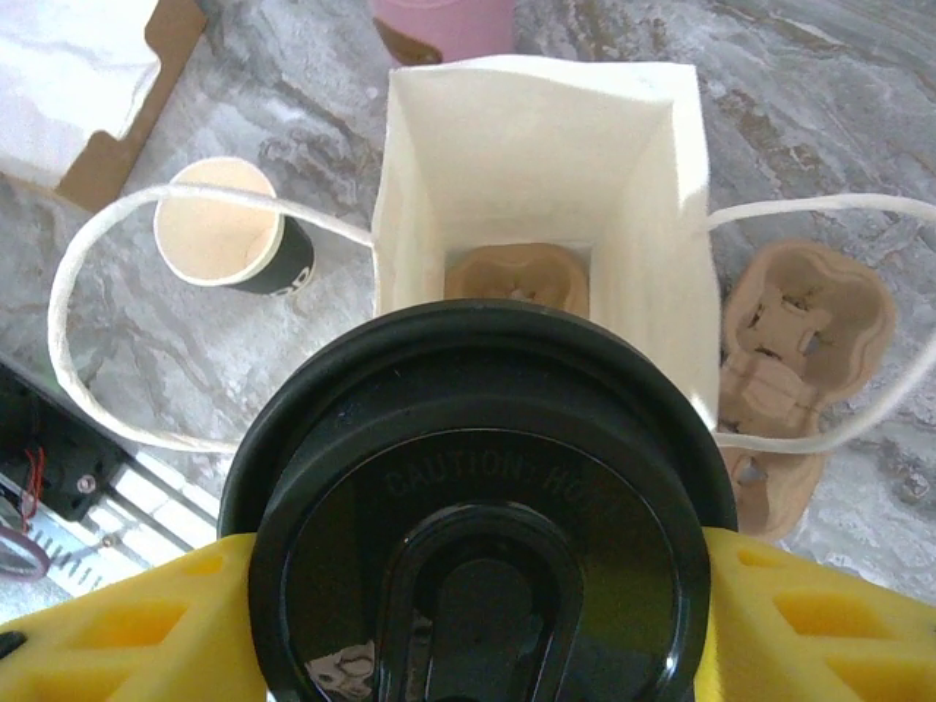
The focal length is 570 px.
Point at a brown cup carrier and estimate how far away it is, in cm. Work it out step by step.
Pixel: (521, 278)
Edge pixels: (452, 265), (588, 283)
Span in the image = √((588 - 452)² + (283 - 265)²) = 137 px
Actual span ≈ 10.2 cm
Depth = focal length × actual span / span in the image = 570 × 10.2 / 137 = 42.4 cm
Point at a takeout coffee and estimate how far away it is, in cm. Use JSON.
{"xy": [474, 528], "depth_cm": 7.9}
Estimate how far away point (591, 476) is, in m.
0.080
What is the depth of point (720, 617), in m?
0.078
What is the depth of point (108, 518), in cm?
47.2
